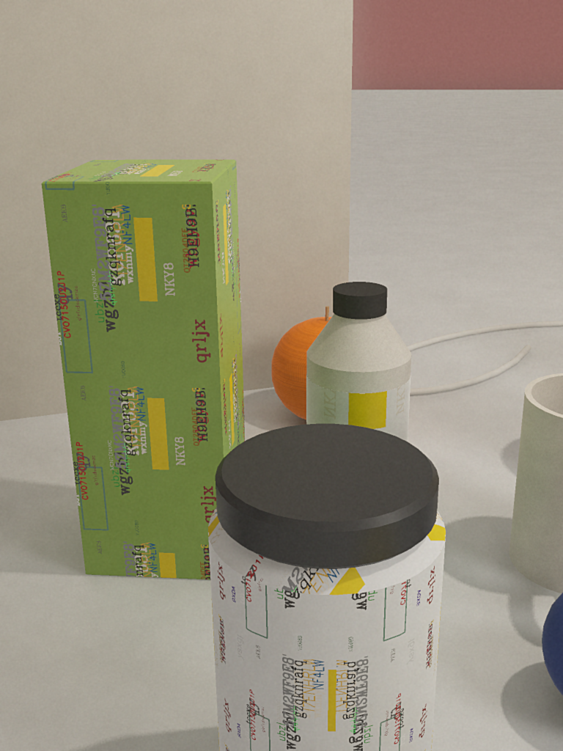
Measured in 3D, the distance from the box at (148, 353) to the jar at (326, 591) is 18.3 centimetres.
Of the point at (119, 245) and the jar at (326, 591), nearest the camera position is the jar at (326, 591).
From the viewpoint of this photo, the point at (83, 218) is 36.7 centimetres away.
Seen from the camera, the point at (378, 686) lies at a depth of 24.8 centimetres.
Between the point at (59, 356) and the box at (148, 353), the object deeper in the scene is the point at (59, 356).
The z-distance from the camera to the point at (58, 367) is 61.3 centimetres.
The camera depth at the point at (551, 447) is 39.6 centimetres.
distance from the point at (233, 637) to the point at (58, 367) is roughly 39.6 centimetres
